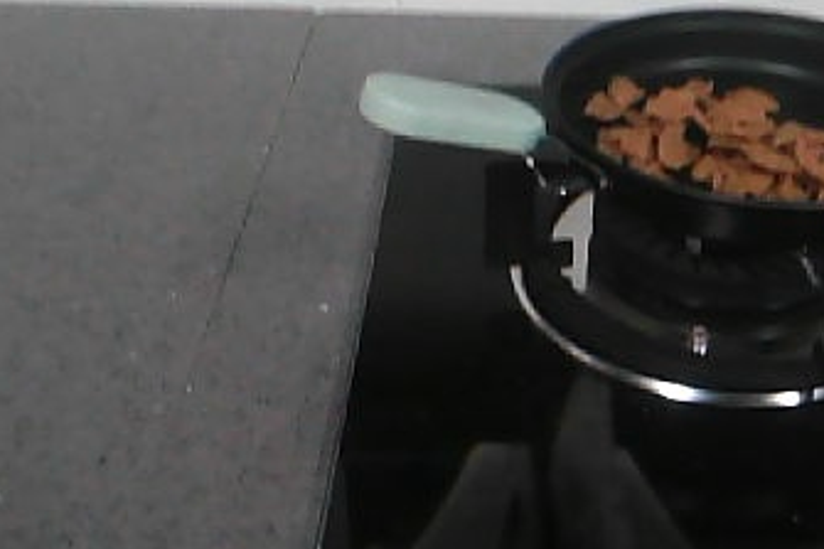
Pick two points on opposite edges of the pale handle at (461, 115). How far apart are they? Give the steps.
Physical size ≈ 6.3 cm
Edge pixels: (360, 97), (544, 130)
Size in the image = √((544 − 360)² + (130 − 97)²) = 187 px
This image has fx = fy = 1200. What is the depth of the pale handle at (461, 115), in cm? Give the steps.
Distance = focal length × physical size / size in the image = 1200 × 6.3 / 187 = 40.4 cm
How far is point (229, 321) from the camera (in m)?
0.482
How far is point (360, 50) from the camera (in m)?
0.687
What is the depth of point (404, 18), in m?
0.724
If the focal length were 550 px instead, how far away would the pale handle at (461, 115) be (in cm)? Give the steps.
Distance = focal length × physical size / size in the image = 550 × 6.3 / 187 = 18.5 cm
